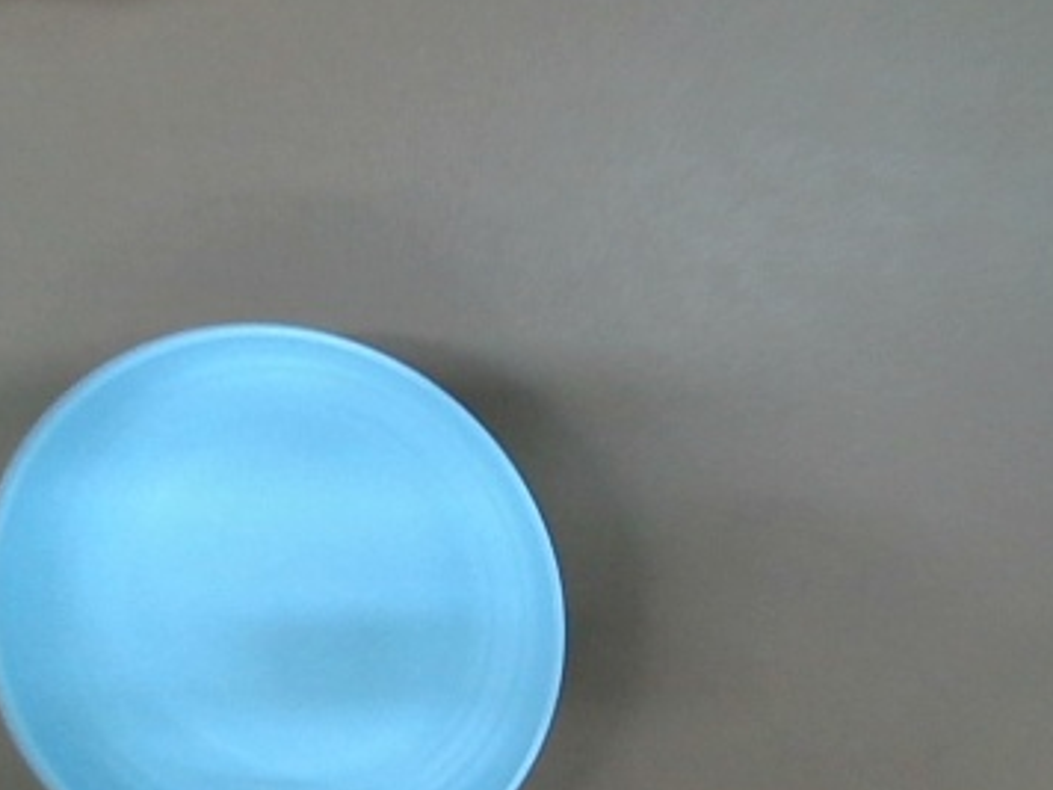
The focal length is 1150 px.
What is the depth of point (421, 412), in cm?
38.1
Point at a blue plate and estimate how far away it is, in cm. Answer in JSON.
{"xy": [273, 619], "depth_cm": 40.5}
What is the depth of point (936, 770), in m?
0.401
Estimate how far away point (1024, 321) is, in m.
0.376
